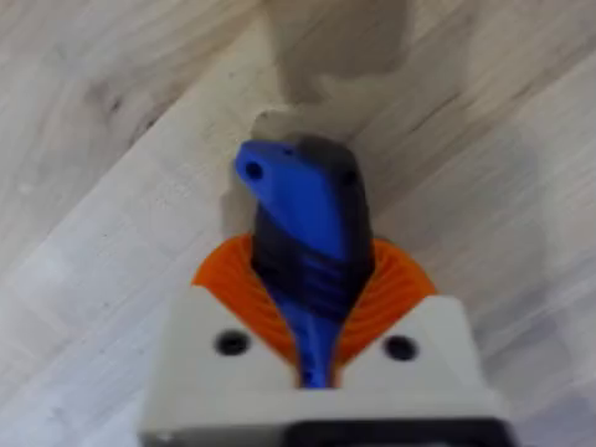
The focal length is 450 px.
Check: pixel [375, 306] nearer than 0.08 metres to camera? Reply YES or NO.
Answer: NO
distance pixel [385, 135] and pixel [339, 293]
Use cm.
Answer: about 6.6 centimetres
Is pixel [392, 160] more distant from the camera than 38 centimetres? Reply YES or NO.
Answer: NO
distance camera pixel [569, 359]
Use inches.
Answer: about 8.9 inches
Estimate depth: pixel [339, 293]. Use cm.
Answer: about 16.3 centimetres
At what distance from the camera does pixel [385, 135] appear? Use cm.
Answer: about 18.1 centimetres
